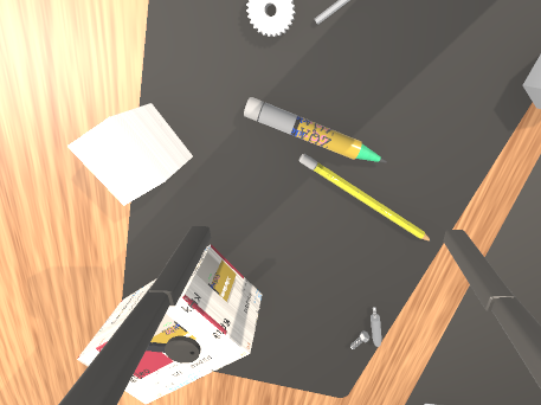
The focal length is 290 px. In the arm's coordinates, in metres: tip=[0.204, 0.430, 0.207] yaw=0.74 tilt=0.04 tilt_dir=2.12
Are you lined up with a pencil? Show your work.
Pencil: at (362, 197)
Going straight down, the gripper lands at: (321, 153)
Offset right in the picture ≈ 0.035 m
Offset up in the picture ≈ -0.036 m
Picture right, in the arm's axes = (cos(yaw), sin(yaw)) = (cos(0.74), sin(0.74)) = (0.738, 0.674)
Picture up, in the arm's axes = (-sin(yaw), cos(yaw)) = (-0.674, 0.738)
Move = offset right × picture right + offset up × picture up = 0.035 × (0.738, 0.674) + (-0.036) × (-0.674, 0.738) = (0.050, -0.003) m
New position = tip + move = (0.204, 0.430) + (0.050, -0.003) = (0.254, 0.427) m
Length of the move = √(0.050² + (-0.003)²) = 0.050 m
Lined up (within 0.02 m)? 0.050 ≥ 0.02, so no
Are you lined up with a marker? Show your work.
Marker: at (308, 130)
Going straight down, the gripper lands at: (321, 153)
Offset right in the picture ≈ -0.011 m
Offset up in the picture ≈ 0.022 m
Picture right, in the arm's axes = (cos(yaw), sin(yaw)) = (cos(0.74), sin(0.74)) = (0.738, 0.674)
Picture up, in the arm's axes = (-sin(yaw), cos(yaw)) = (-0.674, 0.738)
Move = offset right × picture right + offset up × picture up = -0.011 × (0.738, 0.674) + 0.022 × (-0.674, 0.738) = (-0.023, 0.009) m
New position = tip + move = (0.204, 0.430) + (-0.023, 0.009) = (0.181, 0.439) m
Length of the move = √((-0.023)² + 0.009²) = 0.025 m
Lined up (within 0.02 m)? 0.025 ≥ 0.02, so no
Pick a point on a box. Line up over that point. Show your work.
Box: at (198, 316)
Going straight down, the gripper lands at: (321, 153)
Offset right in the picture ≈ -0.093 m
Offset up in the picture ≈ -0.110 m
Picture right, in the arm's axes = (cos(yaw), sin(yaw)) = (cos(0.74), sin(0.74)) = (0.738, 0.674)
Picture up, in the arm's axes = (-sin(yaw), cos(yaw)) = (-0.674, 0.738)
Move = offset right × picture right + offset up × picture up = -0.093 × (0.738, 0.674) + (-0.110) × (-0.674, 0.738) = (0.006, -0.144) m
New position = tip + move = (0.204, 0.430) + (0.006, -0.144) = (0.210, 0.286) m
Length of the move = √(0.006² + (-0.144)²) = 0.144 m
Already lined up (within 0.02 m)? 0.144 ≥ 0.02, so no
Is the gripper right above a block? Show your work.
Block: at (131, 152)
Going straight down, the gripper lands at: (321, 153)
Offset right in the picture ≈ -0.121 m
Offset up in the picture ≈ 0.017 m
Picture right, in the arm's axes = (cos(yaw), sin(yaw)) = (cos(0.74), sin(0.74)) = (0.738, 0.674)
Picture up, in the arm's axes = (-sin(yaw), cos(yaw)) = (-0.674, 0.738)
Move = offset right × picture right + offset up × picture up = -0.121 × (0.738, 0.674) + 0.017 × (-0.674, 0.738) = (-0.101, -0.069) m
New position = tip + move = (0.204, 0.430) + (-0.101, -0.069) = (0.103, 0.361) m
Length of the move = √((-0.101)² + (-0.069)²) = 0.122 m
Lined up (within 0.02 m)? 0.122 ≥ 0.02, so no
